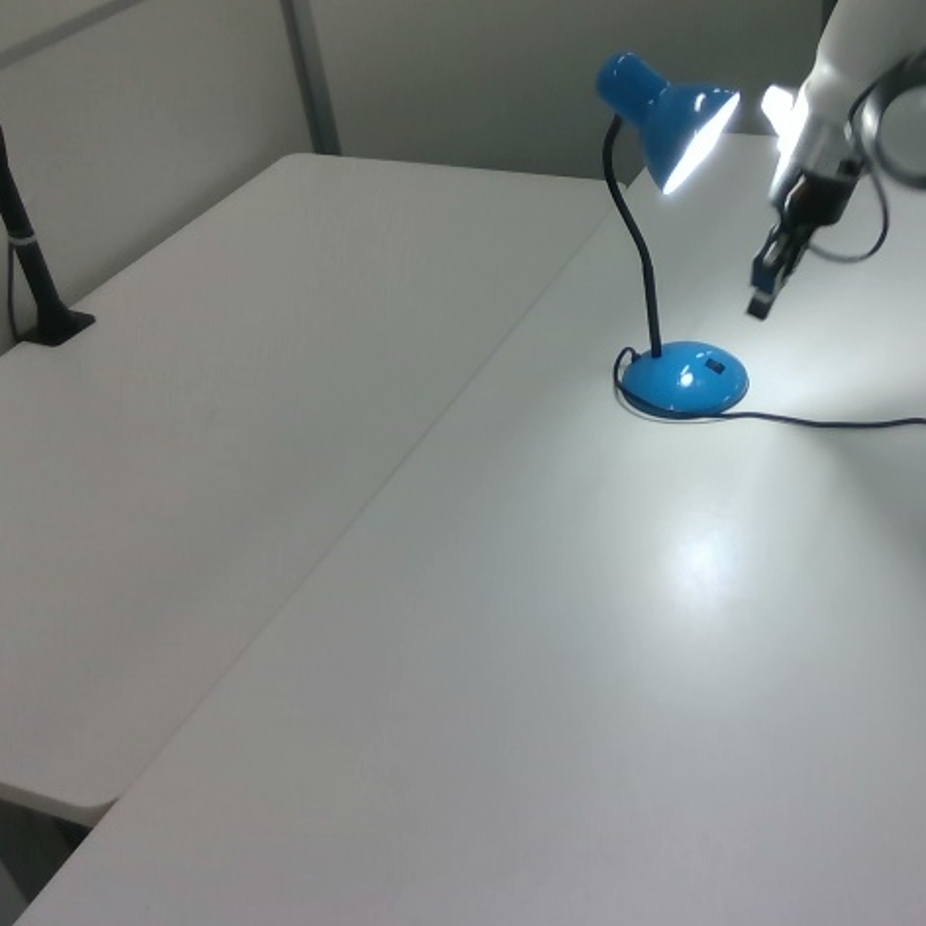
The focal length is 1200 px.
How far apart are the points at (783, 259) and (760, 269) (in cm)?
3.2
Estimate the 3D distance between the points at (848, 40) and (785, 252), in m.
0.201
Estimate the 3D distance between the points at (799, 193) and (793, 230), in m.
0.036
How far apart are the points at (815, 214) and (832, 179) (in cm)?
3.7
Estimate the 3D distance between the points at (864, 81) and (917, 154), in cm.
11.9
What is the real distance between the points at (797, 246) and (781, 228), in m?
0.031
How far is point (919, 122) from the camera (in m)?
0.904
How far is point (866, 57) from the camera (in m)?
0.987
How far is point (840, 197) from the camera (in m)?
1.081
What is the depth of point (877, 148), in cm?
93.8
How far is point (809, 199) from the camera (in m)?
1.079
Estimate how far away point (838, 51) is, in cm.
99.8
